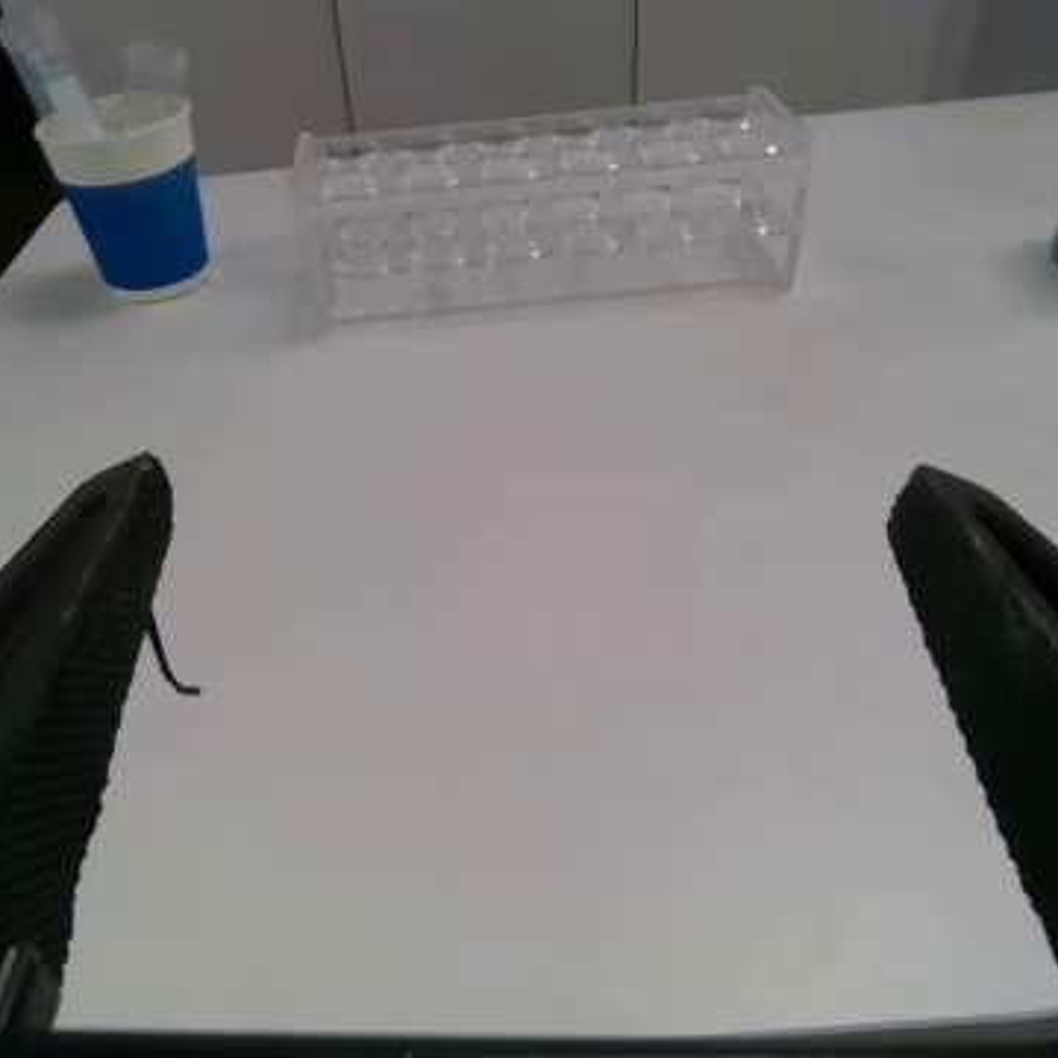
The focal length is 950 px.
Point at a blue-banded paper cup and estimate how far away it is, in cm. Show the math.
Position in the image: (127, 171)
Endpoints: (115, 135), (150, 302)
Apparent span = √((150 - 115)² + (302 - 135)²) = 171 px
Physical span ≈ 8.7 cm
Distance from the camera = focal length · physical span / apparent span = 950 · 8.7 / 171 = 48.3 cm
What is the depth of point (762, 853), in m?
0.240
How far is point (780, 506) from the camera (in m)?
0.342
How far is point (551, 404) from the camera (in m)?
0.406
